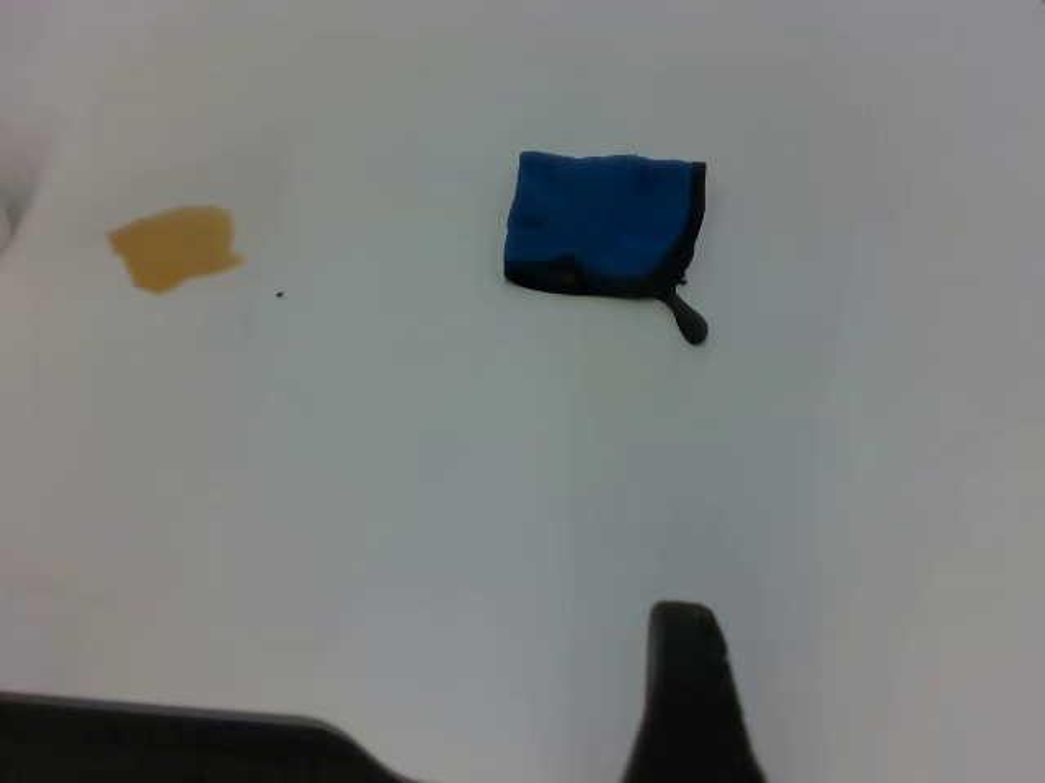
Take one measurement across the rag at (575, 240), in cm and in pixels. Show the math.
True span ≈ 11.2 cm
Edges: (507, 233), (692, 253)
Span in pixels = √((692 − 507)² + (253 − 233)²) = 186 px
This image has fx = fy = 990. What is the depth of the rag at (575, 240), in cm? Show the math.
Depth = focal length × true span ÷ span in pixels = 990 × 11.2 ÷ 186 = 59.6 cm
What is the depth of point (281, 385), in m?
0.561
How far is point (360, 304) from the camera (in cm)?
59.1
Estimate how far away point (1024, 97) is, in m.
0.681
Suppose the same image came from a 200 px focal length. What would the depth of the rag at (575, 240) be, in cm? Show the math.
Depth = focal length × true span ÷ span in pixels = 200 × 11.2 ÷ 186 = 12.0 cm
